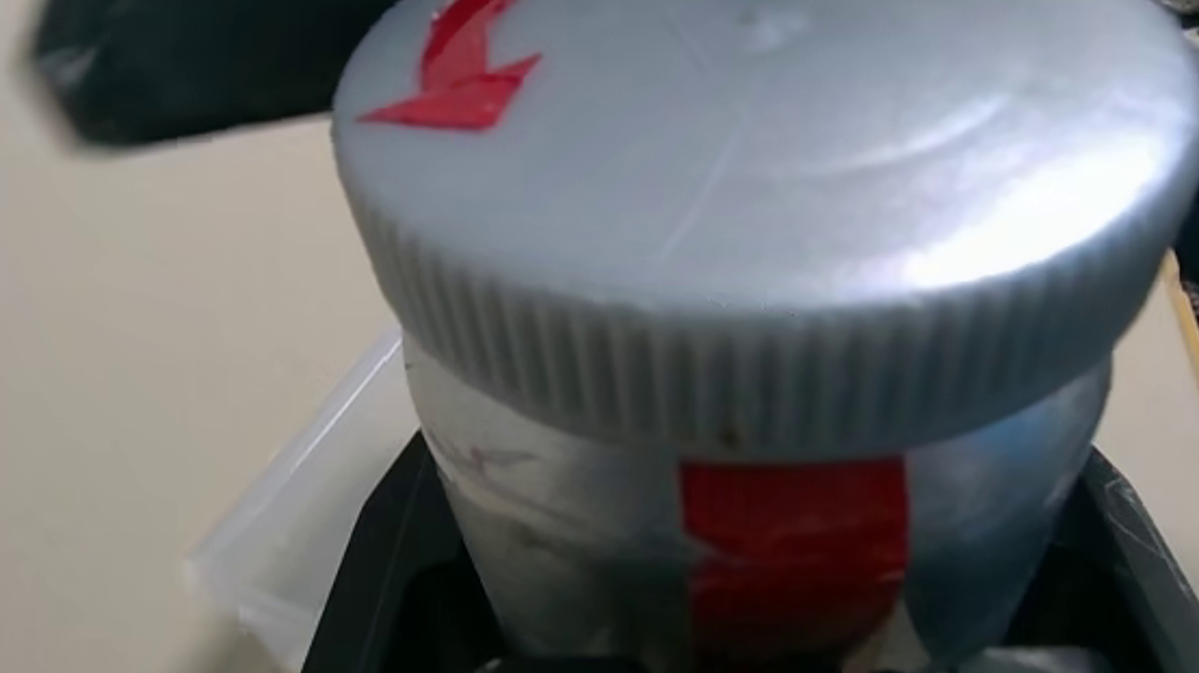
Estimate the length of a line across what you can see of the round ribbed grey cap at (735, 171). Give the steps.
True size ≈ 5.6 cm
Edge pixels: (338, 152), (1192, 193)
Size in pixels = √((1192 − 338)² + (193 − 152)²) = 855 px
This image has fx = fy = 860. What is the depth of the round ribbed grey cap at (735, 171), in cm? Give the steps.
Depth = focal length × true size ÷ size in pixels = 860 × 5.6 ÷ 855 = 5.6 cm
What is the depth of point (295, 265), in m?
0.31
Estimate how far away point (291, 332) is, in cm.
28.0
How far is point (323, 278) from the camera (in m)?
0.30
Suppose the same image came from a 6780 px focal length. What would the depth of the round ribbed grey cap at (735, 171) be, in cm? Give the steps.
Depth = focal length × true size ÷ size in pixels = 6780 × 5.6 ÷ 855 = 44.4 cm
